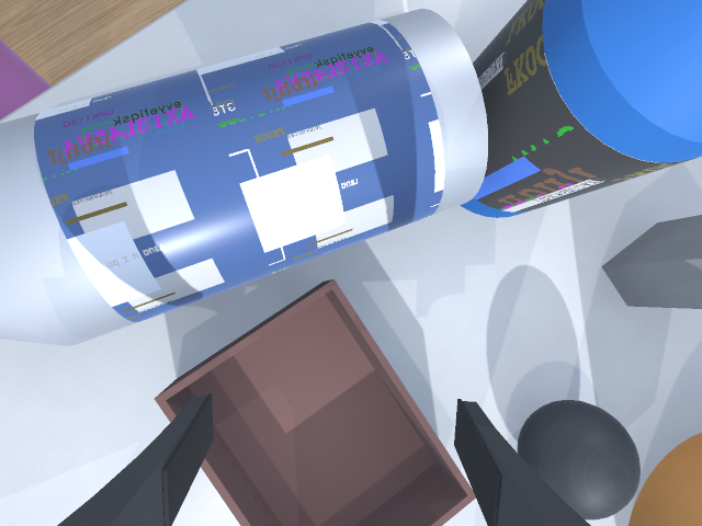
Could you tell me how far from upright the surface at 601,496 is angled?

68°

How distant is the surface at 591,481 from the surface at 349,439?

3.4 inches

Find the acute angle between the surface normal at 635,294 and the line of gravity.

90°

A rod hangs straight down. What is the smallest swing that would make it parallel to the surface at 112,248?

63°

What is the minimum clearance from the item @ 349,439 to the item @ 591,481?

1.0 inches

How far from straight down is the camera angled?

10°

